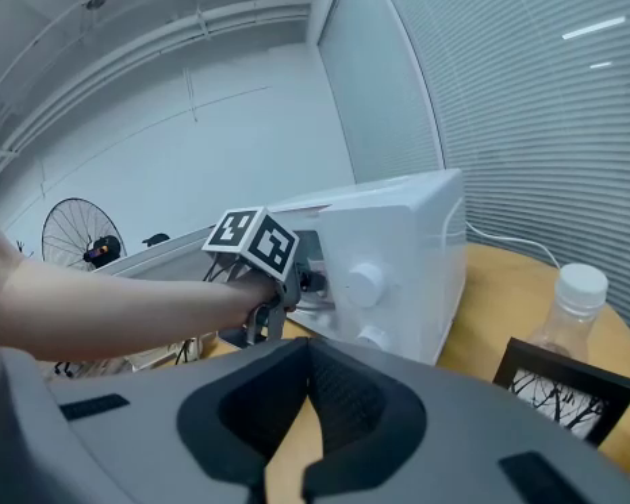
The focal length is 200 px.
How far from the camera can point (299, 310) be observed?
0.411 m

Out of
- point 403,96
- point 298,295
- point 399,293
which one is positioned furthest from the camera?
point 403,96

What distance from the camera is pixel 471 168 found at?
2.257 ft

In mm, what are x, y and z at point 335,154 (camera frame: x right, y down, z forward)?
(218, -1004, 1959)

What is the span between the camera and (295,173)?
6.474 ft

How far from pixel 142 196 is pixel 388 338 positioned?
253.1cm

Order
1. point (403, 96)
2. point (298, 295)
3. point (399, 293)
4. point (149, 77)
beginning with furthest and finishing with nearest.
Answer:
point (149, 77)
point (403, 96)
point (298, 295)
point (399, 293)

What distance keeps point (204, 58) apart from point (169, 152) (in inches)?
44.76

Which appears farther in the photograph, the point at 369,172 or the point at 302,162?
the point at 302,162

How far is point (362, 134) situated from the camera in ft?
4.770

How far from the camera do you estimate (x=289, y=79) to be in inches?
68.55

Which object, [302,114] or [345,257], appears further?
[302,114]

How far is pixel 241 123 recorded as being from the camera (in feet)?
5.835

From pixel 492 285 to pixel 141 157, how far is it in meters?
2.780

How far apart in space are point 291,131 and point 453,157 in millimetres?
1631

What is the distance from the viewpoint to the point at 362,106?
1291 mm

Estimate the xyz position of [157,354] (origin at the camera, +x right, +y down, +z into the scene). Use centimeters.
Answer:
(-35.7, 24.2, 37.6)

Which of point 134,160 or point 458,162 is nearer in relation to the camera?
point 458,162

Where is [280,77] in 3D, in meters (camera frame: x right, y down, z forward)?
(-0.371, -1.854, 1.724)

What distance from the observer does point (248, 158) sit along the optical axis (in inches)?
73.63

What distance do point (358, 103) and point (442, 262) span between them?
63.99 inches

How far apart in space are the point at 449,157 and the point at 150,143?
2602 mm

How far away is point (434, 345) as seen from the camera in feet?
0.729
